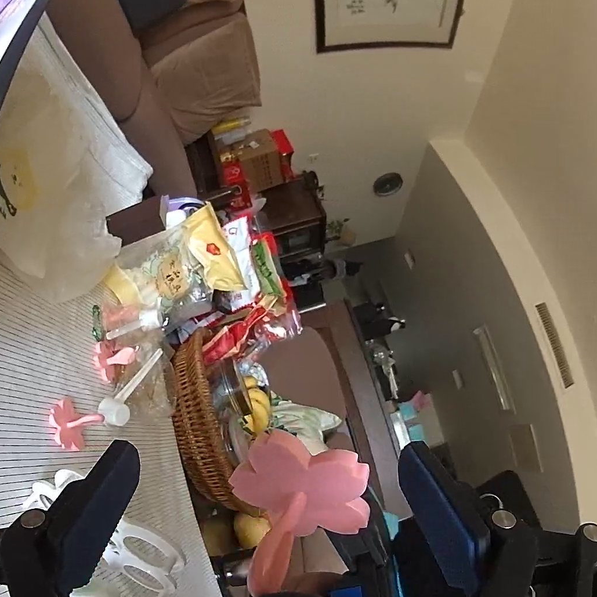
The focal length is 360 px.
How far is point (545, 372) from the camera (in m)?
2.02
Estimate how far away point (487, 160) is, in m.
2.33
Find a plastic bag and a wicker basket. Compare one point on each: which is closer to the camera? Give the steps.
Plastic bag: at (40, 175), depth ≈ 23.5 cm
Wicker basket: at (196, 424), depth ≈ 46.8 cm
Compare the depths: 23.5 < 46.8
Answer: plastic bag
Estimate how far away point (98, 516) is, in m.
0.07
